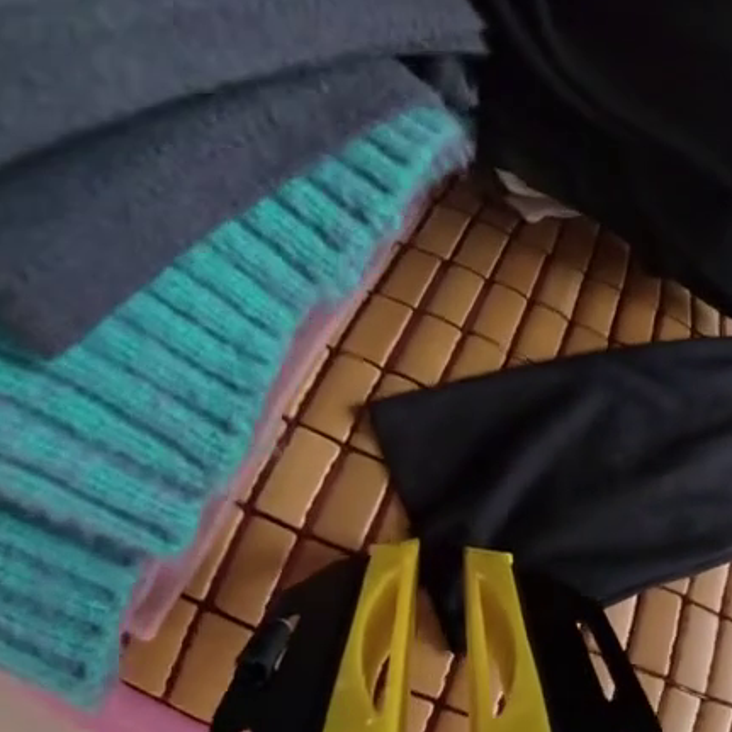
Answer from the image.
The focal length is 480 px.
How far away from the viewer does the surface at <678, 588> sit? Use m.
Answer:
0.190 m
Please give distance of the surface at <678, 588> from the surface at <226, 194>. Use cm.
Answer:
25.2 cm
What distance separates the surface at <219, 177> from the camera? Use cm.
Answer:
9.7 cm
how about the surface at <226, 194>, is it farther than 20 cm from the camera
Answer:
nope
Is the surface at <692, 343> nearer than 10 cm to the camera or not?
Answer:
nope
